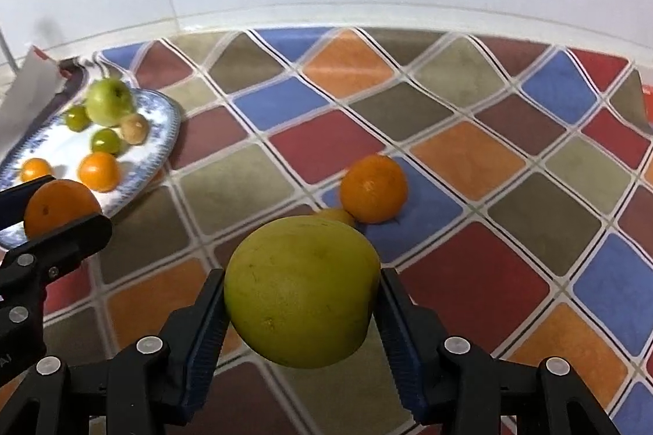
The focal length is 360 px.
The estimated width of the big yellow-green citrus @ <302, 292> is 45 mm.
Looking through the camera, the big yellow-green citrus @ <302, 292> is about 89 mm away.
